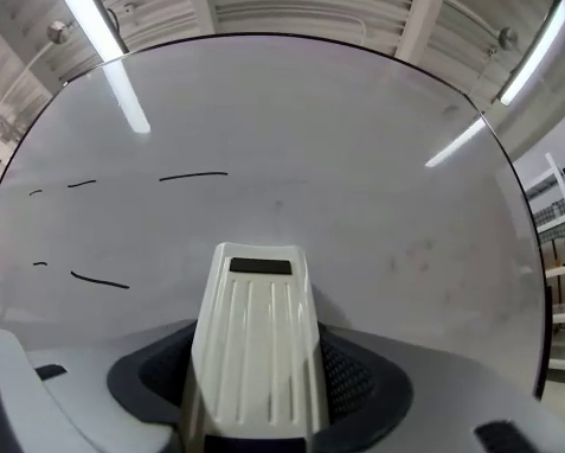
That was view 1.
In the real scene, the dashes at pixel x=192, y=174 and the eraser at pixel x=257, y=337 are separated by 0.13 m, point to point.
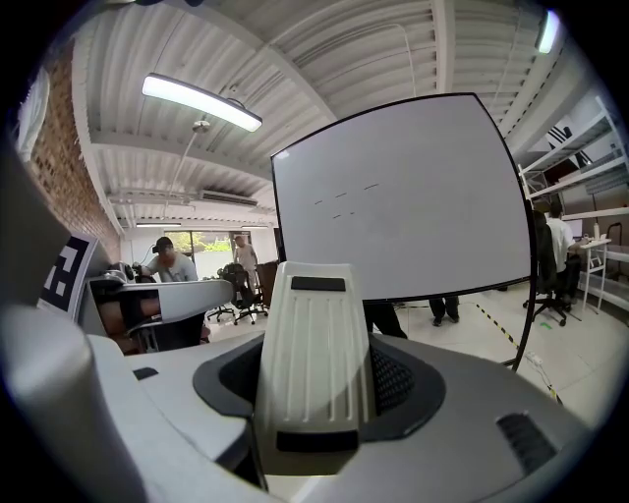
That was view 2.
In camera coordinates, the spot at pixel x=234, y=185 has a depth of 2.90 m.
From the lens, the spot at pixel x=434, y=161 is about 0.44 m away.
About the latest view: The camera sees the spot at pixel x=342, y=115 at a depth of 1.66 m.
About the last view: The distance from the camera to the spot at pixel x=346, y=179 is 0.62 m.
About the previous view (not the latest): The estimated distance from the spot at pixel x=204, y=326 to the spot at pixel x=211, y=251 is 0.06 m.
